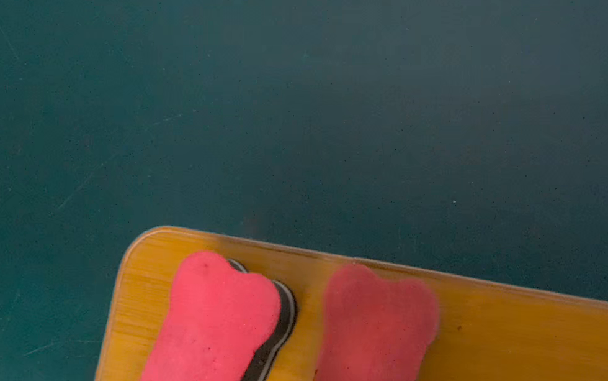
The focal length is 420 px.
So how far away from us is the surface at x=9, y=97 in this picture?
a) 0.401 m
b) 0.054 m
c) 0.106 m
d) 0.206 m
a
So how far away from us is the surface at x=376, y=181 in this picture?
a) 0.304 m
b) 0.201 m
a
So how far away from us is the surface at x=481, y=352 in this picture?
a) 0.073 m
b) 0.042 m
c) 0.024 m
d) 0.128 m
d
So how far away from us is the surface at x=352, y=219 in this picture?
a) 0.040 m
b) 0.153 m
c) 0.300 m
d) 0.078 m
c
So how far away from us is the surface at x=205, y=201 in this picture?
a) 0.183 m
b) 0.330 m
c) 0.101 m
b
